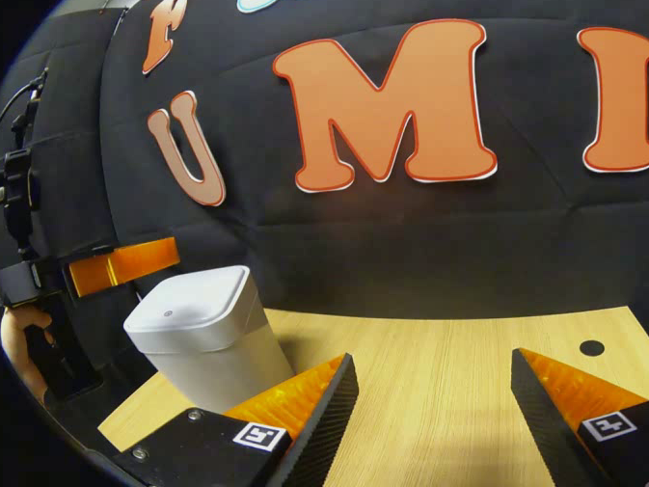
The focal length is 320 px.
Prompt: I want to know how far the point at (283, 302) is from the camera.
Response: 82 centimetres

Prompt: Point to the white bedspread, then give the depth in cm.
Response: not in view

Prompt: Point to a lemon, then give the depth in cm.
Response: not in view

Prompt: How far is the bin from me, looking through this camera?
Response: 39 centimetres

